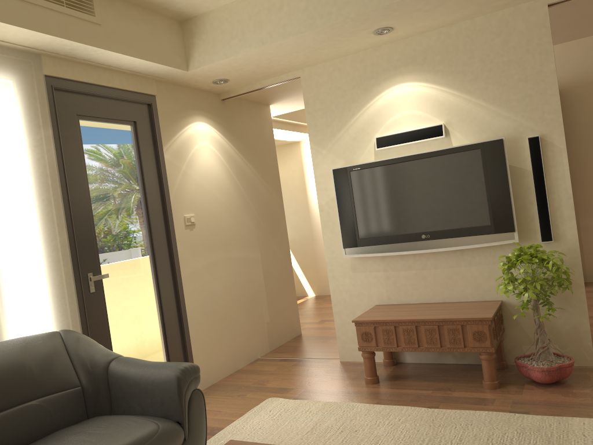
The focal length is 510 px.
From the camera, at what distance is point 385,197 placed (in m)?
4.12

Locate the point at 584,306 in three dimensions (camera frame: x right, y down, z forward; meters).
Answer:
(2.02, 0.59, 3.60)

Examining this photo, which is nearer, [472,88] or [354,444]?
[354,444]

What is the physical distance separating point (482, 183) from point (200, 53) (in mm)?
2382

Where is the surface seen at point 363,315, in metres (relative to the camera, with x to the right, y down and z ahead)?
(0.52, 0.72, 4.00)

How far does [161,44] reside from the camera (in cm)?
389

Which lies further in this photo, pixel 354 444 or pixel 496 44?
pixel 496 44

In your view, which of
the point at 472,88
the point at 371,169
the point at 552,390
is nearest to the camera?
the point at 552,390

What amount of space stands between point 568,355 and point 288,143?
5560 mm

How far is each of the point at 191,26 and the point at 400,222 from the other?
7.45 ft

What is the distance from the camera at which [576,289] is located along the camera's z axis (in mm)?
3618

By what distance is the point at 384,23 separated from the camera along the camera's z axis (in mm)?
3643

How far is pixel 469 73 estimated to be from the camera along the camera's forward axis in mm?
3844

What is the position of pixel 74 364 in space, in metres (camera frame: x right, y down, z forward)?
(-1.23, 0.78, 2.83)

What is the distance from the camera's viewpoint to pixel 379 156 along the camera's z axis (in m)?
4.24

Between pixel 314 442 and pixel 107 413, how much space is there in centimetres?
119

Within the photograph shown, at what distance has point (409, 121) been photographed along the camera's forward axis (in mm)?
4087

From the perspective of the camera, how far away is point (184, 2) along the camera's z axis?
12.4 ft

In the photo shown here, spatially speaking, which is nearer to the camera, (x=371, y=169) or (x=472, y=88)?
(x=472, y=88)

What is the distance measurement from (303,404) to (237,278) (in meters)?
1.58

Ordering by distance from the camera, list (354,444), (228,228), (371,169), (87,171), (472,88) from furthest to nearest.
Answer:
(228,228)
(371,169)
(472,88)
(87,171)
(354,444)

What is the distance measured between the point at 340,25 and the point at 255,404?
2782 millimetres

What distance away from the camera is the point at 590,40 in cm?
622
